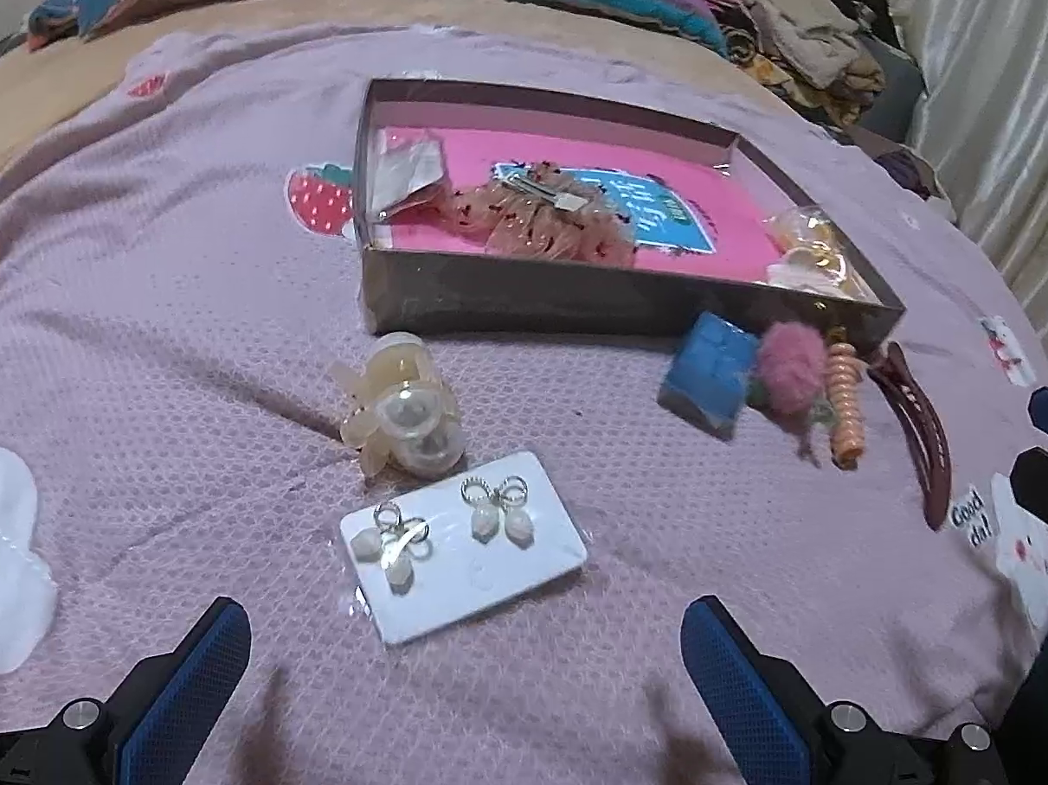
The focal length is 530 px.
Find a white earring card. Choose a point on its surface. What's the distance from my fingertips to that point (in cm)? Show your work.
Where the fingertips would meet: pixel (461, 598), depth: about 13.1 cm
White earring card: pixel (464, 553), depth: about 15.3 cm
Ahead = object depth - fingertip depth = 15.3 - 13.1 = 2.2 cm
Right of the fingertips: about 0.1 cm
Down from the fingertips: about -0.7 cm
Total distance = sqrt(ahead^2 + right^2 + down^2) = sqrt(2.2^2 + 0.1^2 + (-0.7)^2) = 2.3 cm
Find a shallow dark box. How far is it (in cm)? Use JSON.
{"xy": [602, 309], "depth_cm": 20.6}
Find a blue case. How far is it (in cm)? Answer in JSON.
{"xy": [710, 372], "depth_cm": 18.6}
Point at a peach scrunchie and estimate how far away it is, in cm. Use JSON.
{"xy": [533, 222], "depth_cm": 22.0}
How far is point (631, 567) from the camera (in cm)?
16.2
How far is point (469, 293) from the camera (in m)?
0.194
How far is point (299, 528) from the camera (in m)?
0.156
